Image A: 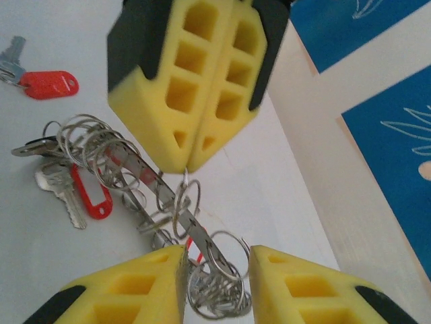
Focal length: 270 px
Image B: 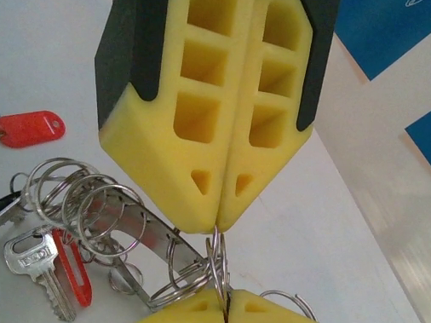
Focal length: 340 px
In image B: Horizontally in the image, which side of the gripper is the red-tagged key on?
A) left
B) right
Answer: A
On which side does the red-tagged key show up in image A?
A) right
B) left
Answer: B
